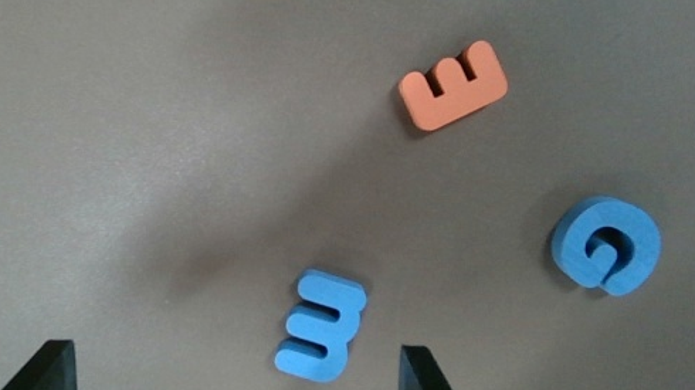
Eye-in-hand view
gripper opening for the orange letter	2.0cm
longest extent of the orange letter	3.3cm
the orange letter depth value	18.1cm
